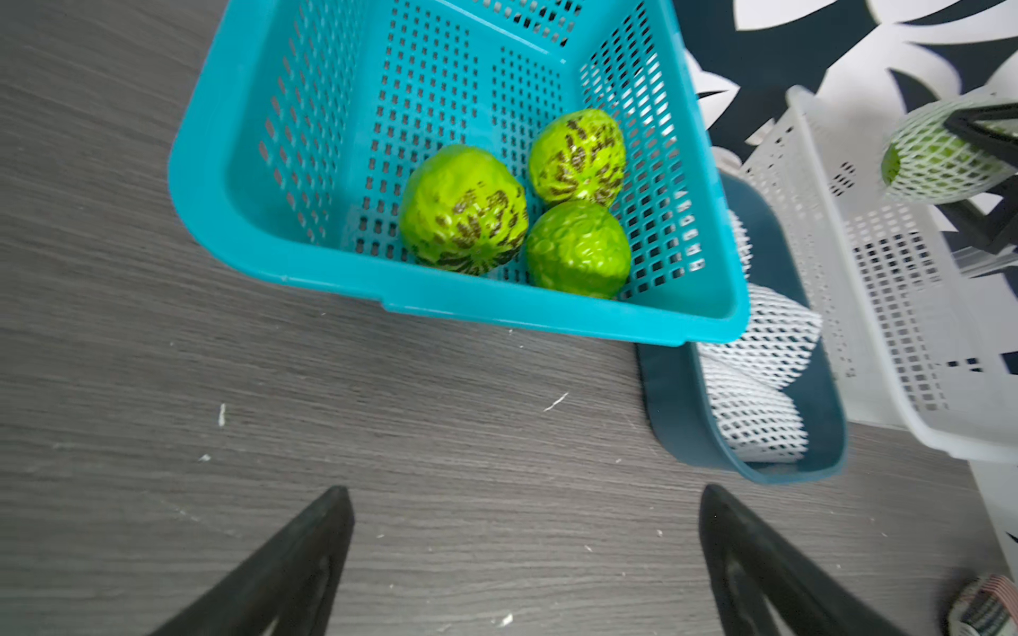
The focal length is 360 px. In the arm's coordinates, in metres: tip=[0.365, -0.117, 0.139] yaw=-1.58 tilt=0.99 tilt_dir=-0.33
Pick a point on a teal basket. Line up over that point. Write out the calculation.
Teal basket: pixel (337, 89)
Spot straight below the gripper: (420, 498)
Offset right in the picture ~ -0.084 m
Offset up in the picture ~ 0.207 m
Picture right, in the arm's axes = (cos(yaw), sin(yaw)) = (cos(-1.58), sin(-1.58)) = (-0.009, -1.000)
Picture up, in the arm's axes = (-sin(yaw), cos(yaw)) = (1.000, -0.009)
Move = offset right * picture right + offset up * picture up = -0.084 * (-0.009, -1.000) + 0.207 * (1.000, -0.009) = (0.208, 0.082) m
New position = tip + move = (0.365, -0.117) + (0.208, 0.082) = (0.573, -0.035) m
Length of the move = sqrt(0.208**2 + 0.082**2) = 0.224 m
Lined up already (within 0.02 m)? 0.224 >= 0.02, so no
